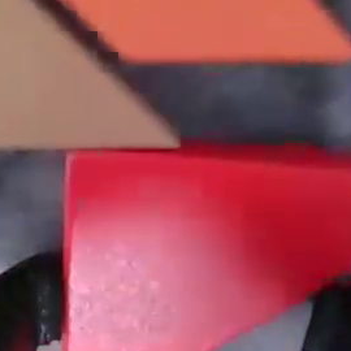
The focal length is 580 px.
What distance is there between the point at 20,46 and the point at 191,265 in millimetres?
52

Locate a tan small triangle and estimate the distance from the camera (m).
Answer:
[26, 81], 0.096 m

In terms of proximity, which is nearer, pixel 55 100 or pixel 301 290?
pixel 55 100

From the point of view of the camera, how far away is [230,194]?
108 millimetres

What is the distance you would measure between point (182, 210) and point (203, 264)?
13 mm

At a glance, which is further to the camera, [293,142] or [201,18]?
[293,142]

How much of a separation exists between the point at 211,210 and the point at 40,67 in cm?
4.0

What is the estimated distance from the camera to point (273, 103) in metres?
0.113

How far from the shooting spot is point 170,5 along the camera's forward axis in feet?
0.299

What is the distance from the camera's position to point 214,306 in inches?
4.68

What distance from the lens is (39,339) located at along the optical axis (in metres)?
0.114

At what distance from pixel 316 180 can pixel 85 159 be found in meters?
0.041

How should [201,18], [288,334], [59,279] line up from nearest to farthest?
1. [201,18]
2. [59,279]
3. [288,334]

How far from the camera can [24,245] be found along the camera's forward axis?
4.90 inches

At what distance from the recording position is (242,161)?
106 millimetres

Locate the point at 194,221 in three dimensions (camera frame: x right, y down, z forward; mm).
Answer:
(3, 9, 110)

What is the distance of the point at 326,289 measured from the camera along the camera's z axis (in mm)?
121

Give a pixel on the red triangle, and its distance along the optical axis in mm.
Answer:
(202, 242), 112 mm

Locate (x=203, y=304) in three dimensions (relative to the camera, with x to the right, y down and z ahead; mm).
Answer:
(6, 26, 119)
